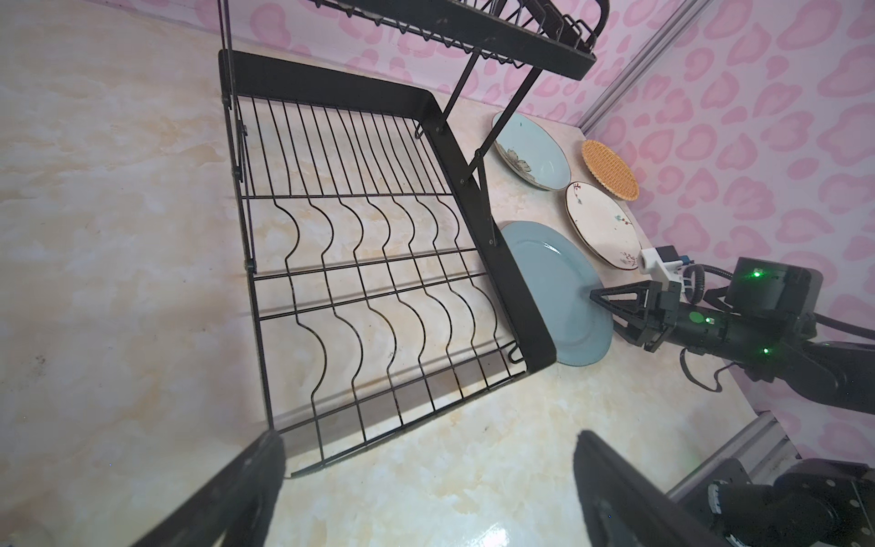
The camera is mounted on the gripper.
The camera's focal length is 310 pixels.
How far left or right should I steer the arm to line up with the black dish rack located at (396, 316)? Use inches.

1.2 in to the left

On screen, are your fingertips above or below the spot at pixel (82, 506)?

Above

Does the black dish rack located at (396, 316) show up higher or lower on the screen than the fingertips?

Higher

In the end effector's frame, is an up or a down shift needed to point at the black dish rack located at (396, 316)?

Down

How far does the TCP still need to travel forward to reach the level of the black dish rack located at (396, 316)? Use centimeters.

About 23.0 cm

